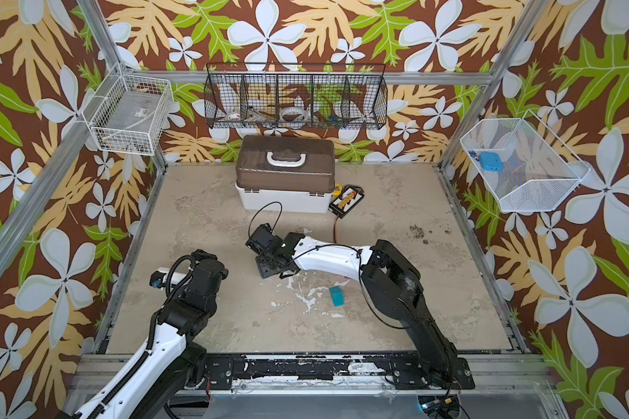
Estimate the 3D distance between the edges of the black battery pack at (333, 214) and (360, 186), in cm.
16.0
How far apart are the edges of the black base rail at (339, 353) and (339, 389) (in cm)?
8.1
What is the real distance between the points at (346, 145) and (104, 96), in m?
0.840
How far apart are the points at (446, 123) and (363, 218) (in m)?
0.481
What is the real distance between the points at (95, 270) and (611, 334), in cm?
123.9
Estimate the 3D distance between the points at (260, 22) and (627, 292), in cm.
103.4
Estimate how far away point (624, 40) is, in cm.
58.8
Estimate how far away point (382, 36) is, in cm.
86.3
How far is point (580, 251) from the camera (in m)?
0.674
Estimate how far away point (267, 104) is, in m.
1.019
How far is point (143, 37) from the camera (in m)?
0.866
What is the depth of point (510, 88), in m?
0.910
